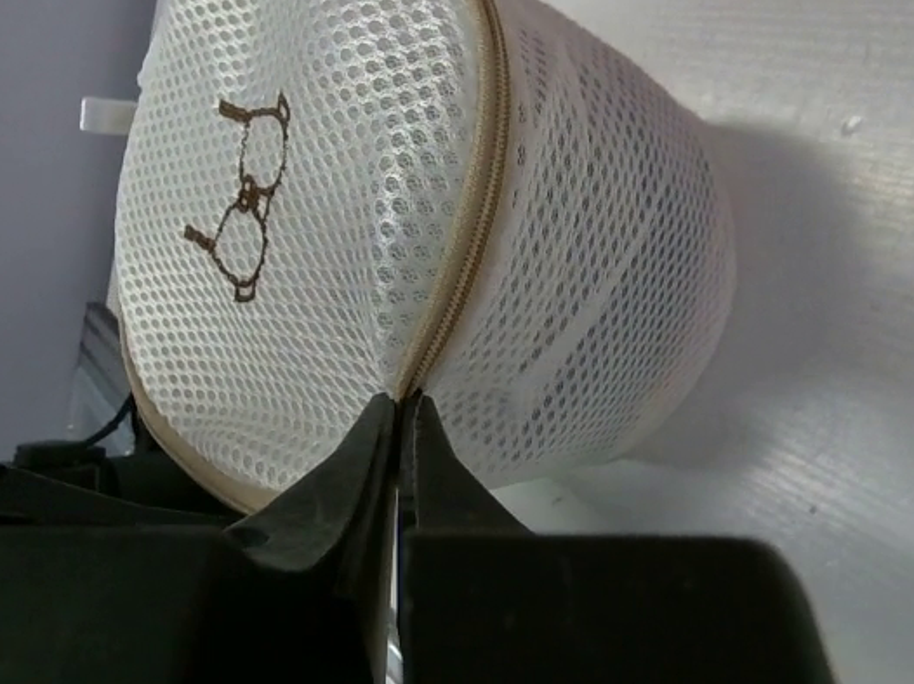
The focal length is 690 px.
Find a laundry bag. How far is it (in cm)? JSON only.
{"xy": [553, 226], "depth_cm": 14.9}
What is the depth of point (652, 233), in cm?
17.5
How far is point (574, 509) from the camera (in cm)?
28.4
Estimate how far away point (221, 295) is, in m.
0.182
